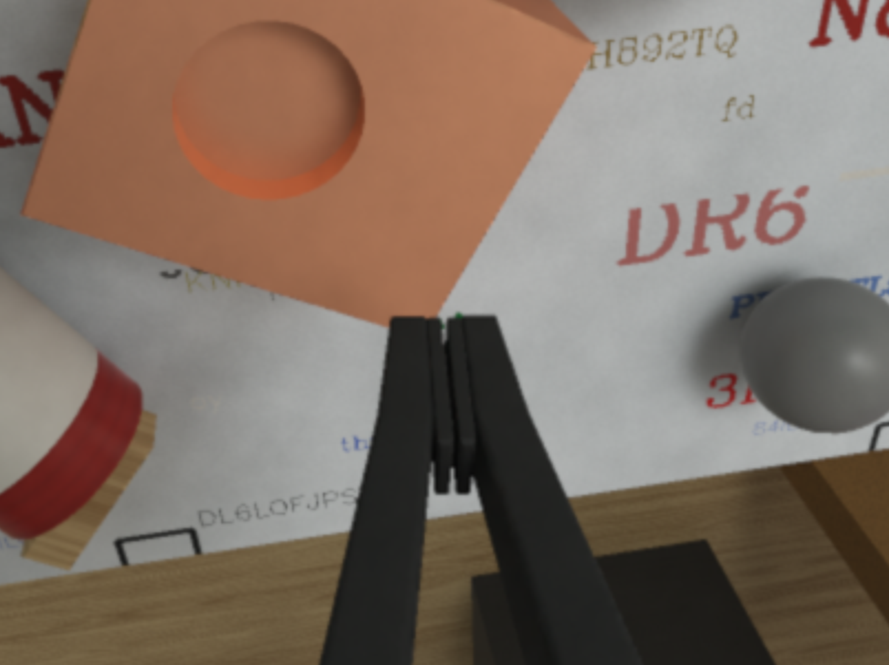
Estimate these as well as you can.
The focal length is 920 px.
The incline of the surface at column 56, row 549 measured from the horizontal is 0 degrees.
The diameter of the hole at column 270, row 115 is 3.1 cm.
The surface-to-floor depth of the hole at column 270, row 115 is 0.7 cm.
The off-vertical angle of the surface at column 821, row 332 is 27 degrees.
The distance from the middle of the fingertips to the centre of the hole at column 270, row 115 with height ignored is 2.8 cm.
